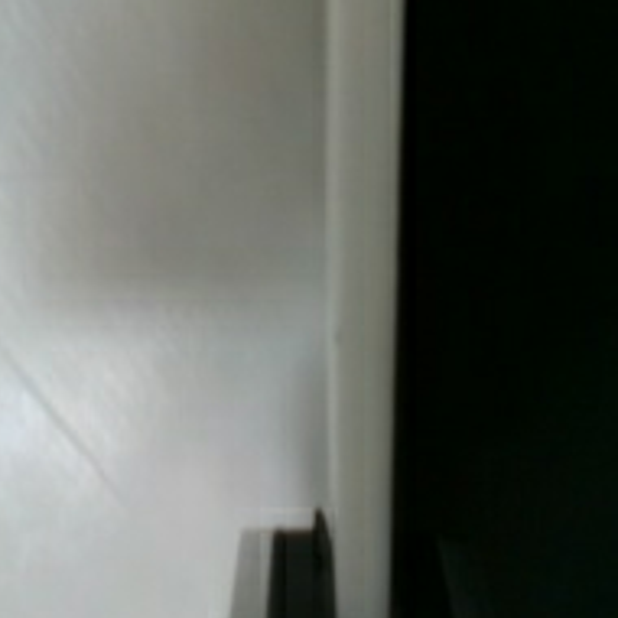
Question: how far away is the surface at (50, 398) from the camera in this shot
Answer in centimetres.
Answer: 11.5

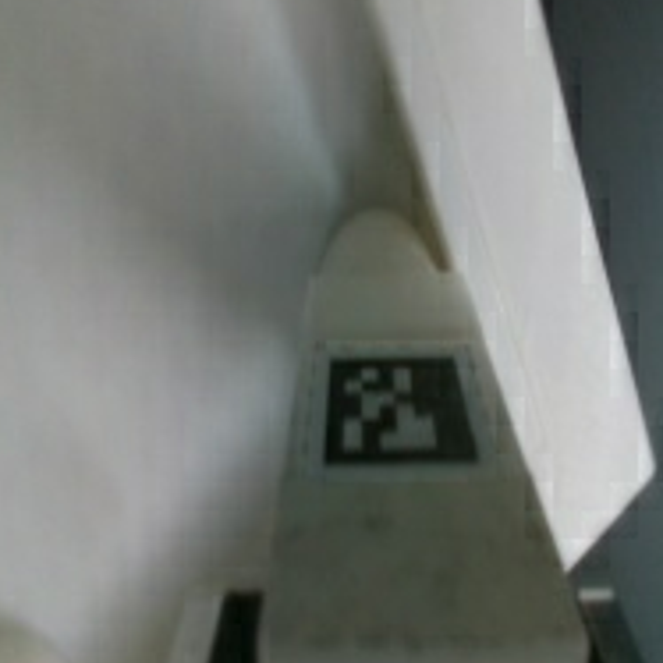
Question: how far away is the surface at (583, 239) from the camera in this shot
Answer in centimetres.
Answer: 11.3

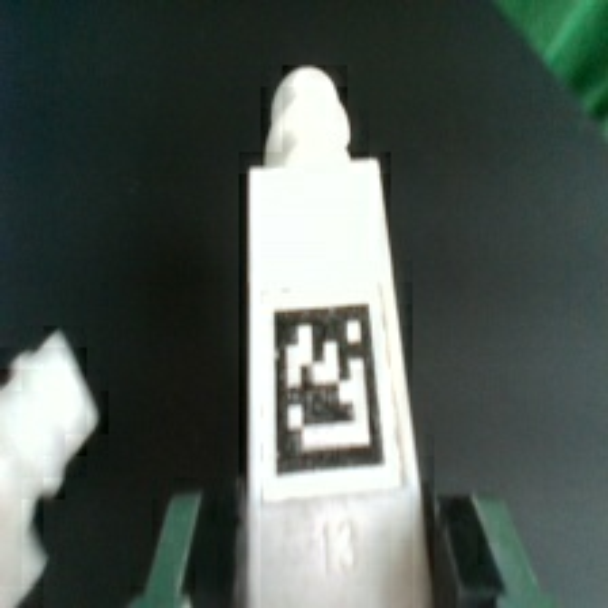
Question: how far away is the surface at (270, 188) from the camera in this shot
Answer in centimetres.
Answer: 9.8

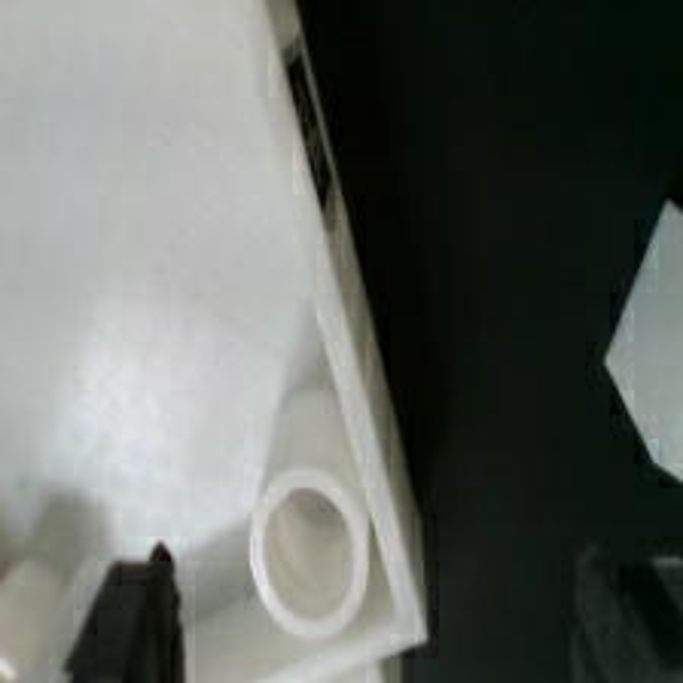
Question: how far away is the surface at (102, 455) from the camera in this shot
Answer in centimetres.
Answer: 16.4

